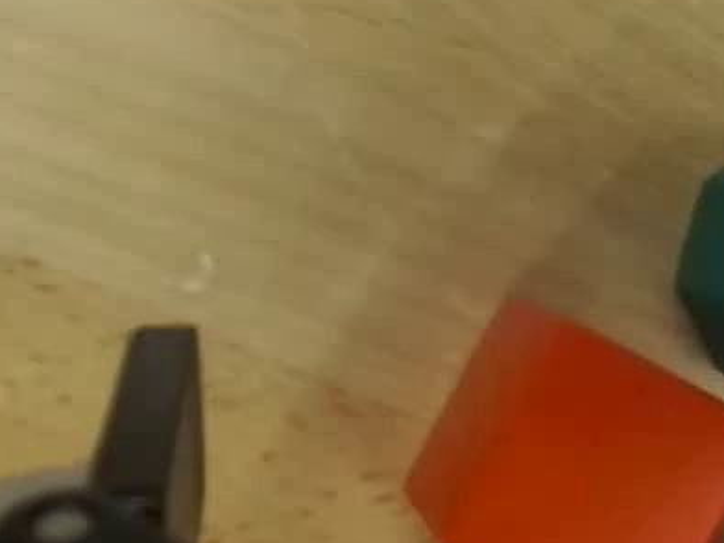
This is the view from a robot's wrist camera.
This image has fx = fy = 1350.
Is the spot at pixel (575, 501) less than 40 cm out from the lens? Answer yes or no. yes
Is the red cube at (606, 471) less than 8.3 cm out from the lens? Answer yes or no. no
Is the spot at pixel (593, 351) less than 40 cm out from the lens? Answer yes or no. yes
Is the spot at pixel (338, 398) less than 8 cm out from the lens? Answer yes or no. no
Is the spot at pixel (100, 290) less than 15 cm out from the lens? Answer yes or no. no
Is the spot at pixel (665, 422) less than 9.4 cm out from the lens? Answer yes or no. no
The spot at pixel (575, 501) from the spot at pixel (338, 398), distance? It comes to 4.0 cm.
